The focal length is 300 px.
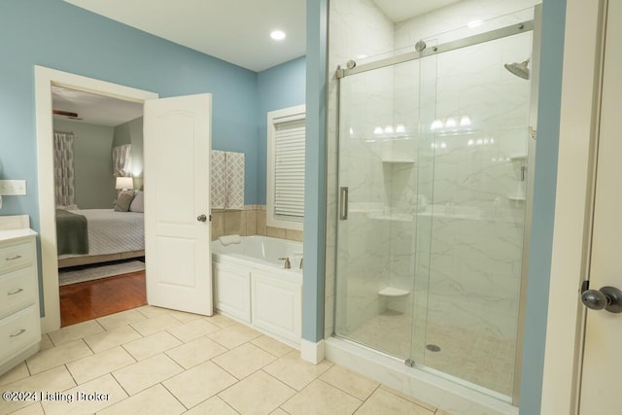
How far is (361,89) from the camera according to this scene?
2348mm

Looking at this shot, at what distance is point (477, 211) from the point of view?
8.01 ft

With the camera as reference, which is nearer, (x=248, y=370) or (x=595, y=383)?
(x=595, y=383)

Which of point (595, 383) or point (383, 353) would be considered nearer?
point (595, 383)

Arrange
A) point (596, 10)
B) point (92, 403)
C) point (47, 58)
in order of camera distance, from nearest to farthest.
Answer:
point (596, 10) < point (92, 403) < point (47, 58)

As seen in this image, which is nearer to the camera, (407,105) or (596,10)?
(596,10)

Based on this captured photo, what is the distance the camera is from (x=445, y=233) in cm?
258

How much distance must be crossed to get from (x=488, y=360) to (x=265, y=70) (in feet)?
12.3

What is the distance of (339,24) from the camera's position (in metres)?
2.20

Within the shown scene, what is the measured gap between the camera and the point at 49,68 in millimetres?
2414

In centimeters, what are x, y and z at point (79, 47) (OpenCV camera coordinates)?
(-198, -137, 257)

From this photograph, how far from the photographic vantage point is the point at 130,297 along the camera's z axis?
3318 mm

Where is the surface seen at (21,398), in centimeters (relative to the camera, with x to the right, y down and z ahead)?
(-166, 110, 173)

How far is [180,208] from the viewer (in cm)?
289

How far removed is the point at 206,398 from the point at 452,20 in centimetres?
340

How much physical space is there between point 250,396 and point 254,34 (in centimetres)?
310

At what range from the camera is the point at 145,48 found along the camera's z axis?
2.96 m

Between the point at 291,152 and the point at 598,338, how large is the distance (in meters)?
3.12

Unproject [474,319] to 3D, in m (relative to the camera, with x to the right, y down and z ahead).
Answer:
(1.32, 0.90, 2.43)

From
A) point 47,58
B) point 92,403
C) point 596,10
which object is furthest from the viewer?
point 47,58

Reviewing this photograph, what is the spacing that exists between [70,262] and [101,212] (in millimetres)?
1630

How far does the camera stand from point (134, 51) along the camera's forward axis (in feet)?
9.50

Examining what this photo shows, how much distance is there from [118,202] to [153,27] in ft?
13.4
